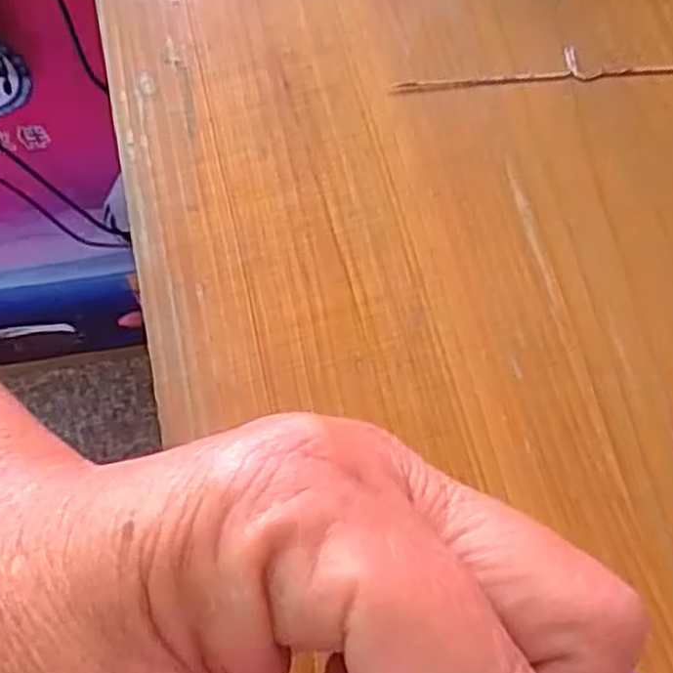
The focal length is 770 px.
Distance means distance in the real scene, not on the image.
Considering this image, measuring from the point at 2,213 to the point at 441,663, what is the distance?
70.6cm

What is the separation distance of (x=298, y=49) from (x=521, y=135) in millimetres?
95

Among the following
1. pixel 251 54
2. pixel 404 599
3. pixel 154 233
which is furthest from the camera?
pixel 251 54

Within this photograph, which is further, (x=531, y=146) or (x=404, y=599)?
(x=531, y=146)

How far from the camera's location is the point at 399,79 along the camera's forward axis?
12.03 inches

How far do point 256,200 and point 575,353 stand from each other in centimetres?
12.7

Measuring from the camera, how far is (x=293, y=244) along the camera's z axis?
0.916 feet

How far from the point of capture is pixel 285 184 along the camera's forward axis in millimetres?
288

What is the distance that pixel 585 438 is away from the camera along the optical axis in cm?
24.5

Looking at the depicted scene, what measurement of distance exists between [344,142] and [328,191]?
0.023 m

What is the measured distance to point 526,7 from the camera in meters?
0.319

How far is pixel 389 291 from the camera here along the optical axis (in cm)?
27.0

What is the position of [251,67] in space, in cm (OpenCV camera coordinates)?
(-3.3, -10.6, 30.9)

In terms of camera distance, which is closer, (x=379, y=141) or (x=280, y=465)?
(x=280, y=465)

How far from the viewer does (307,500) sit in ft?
0.335

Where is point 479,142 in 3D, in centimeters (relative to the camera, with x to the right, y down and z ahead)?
(5.5, -7.5, 29.7)

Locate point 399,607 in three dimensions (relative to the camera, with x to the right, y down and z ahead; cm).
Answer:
(0.8, 3.4, 9.6)

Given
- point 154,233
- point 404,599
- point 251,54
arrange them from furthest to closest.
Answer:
1. point 251,54
2. point 154,233
3. point 404,599

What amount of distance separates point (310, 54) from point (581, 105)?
109mm

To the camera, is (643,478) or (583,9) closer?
(643,478)

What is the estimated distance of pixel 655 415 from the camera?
247 millimetres

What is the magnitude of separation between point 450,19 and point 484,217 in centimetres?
9.4

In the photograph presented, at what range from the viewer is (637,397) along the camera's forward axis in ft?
0.822
